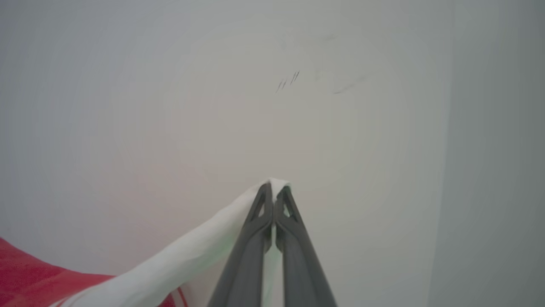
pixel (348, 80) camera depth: 319 mm.
